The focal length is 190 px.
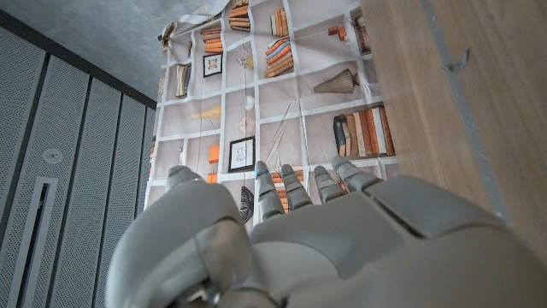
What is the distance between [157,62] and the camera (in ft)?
4.132

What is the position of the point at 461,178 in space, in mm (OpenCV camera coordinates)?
(264, 24, 260)

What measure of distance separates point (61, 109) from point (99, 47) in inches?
15.38

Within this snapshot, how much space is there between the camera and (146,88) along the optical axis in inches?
58.71

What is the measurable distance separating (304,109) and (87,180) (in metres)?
1.313

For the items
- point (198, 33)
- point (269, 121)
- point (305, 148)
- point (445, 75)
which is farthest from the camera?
point (198, 33)

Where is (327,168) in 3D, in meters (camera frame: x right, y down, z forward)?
(0.168, 0.026, 0.545)

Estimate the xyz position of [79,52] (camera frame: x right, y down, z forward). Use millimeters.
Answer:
(-1132, -584, 1138)

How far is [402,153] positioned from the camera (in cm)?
44.2

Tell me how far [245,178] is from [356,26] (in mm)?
594

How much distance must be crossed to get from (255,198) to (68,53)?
1429 millimetres

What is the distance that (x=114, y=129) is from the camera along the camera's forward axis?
1.303 m

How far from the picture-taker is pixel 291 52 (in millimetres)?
692

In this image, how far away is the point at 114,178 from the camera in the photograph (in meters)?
1.261

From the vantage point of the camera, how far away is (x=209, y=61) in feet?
2.715

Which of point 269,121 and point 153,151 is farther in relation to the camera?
point 153,151

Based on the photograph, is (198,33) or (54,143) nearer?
(198,33)

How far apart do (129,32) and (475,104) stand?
142.8 cm

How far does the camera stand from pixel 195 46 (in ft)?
2.906

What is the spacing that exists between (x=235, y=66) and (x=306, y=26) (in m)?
0.301

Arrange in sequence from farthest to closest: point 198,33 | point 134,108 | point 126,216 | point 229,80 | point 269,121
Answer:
1. point 134,108
2. point 126,216
3. point 198,33
4. point 229,80
5. point 269,121

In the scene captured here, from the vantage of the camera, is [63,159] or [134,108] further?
[134,108]

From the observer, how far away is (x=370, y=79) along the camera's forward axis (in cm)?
57.2
